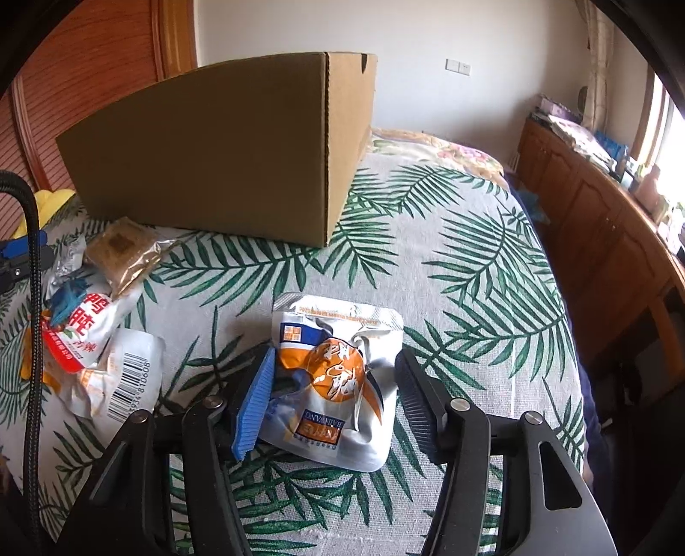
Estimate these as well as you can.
* **the box at <214, 150> z-depth (centimetres):** 12.6
* **the spot at pixel <349, 161>–the spot at pixel <286, 430> distance (centimetres):** 18.0
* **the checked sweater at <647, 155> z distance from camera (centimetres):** not found
